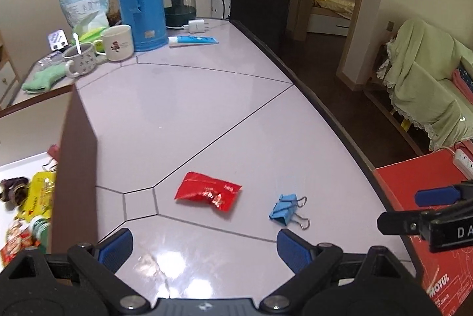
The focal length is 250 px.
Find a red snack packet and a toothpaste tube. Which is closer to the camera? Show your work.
Red snack packet: pixel (197, 187), depth ≈ 32.4 cm
Toothpaste tube: pixel (175, 41), depth ≈ 60.8 cm
Comparison: 32.4 < 60.8
Closer: red snack packet
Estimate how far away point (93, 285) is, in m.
0.067
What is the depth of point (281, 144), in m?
0.397
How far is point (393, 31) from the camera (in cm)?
133.4
